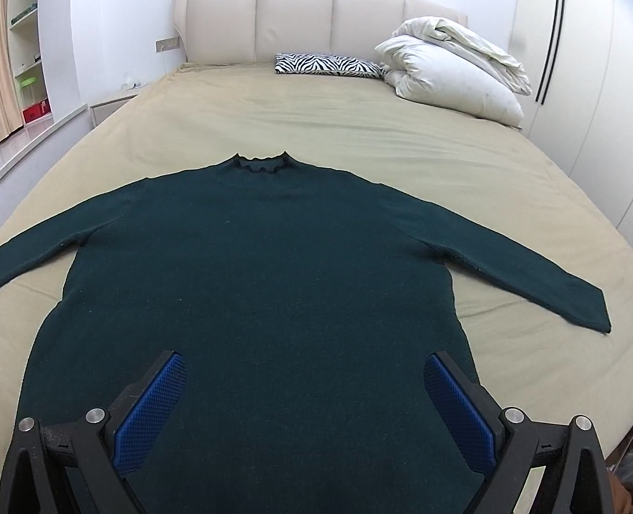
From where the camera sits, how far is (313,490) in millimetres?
97

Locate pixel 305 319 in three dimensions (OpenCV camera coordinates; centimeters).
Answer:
(-0.6, 3.4, 15.9)

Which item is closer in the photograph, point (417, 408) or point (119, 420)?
point (119, 420)

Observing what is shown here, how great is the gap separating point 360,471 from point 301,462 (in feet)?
0.09

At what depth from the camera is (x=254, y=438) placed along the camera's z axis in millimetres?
113

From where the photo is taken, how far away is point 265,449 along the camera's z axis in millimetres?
110

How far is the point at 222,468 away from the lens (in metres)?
0.10

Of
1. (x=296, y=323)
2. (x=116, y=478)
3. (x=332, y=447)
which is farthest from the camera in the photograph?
(x=296, y=323)

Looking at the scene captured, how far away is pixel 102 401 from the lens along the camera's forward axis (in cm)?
10.6

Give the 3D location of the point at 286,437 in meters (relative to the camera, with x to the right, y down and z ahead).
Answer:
(-0.013, 0.082, 0.115)

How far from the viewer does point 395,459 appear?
10.8cm

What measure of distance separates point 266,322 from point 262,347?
0.01 m

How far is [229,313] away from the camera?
158 millimetres

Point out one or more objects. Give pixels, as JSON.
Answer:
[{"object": "bed", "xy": [360, 129]}]

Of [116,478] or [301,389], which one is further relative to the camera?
[301,389]

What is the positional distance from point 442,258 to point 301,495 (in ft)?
0.57

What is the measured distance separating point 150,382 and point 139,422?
1.5cm

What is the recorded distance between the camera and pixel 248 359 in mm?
141
